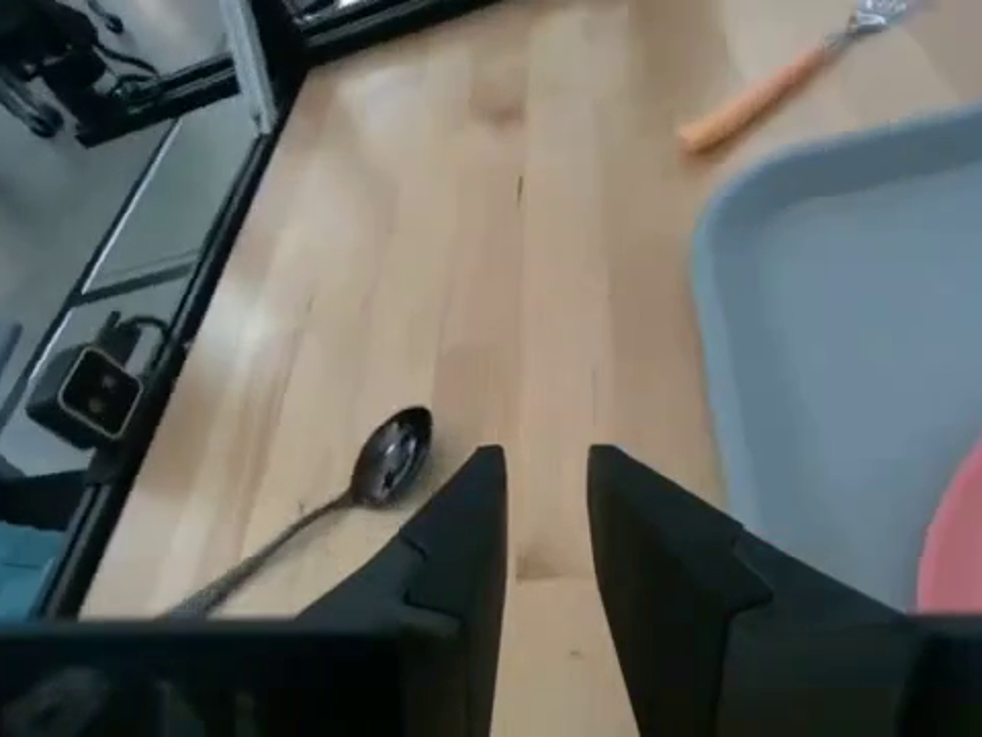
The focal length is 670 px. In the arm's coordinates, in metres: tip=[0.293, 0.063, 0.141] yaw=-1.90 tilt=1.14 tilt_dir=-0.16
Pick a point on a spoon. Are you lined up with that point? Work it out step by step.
Spoon: at (385, 455)
Spot straight below the gripper: (686, 713)
Error right in the image ~ -0.112 m
Error up in the image ~ 0.116 m
Image right, in the arm's axes = (cos(yaw), sin(yaw)) = (cos(-1.90), sin(-1.90)) = (-0.323, -0.946)
Image up, in the arm's axes = (-sin(yaw), cos(yaw)) = (0.946, -0.323)
Move = error right * image right + error up * image up = -0.112 * (-0.323, -0.946) + 0.116 * (0.946, -0.323) = (0.146, 0.068) m
Goal = tip + move = (0.293, 0.063) + (0.146, 0.068) = (0.439, 0.131) m
Distance to move = sqrt(0.146**2 + 0.068**2) = 0.161 m
Lined up (within 0.02 m)? 0.161 >= 0.02, so no
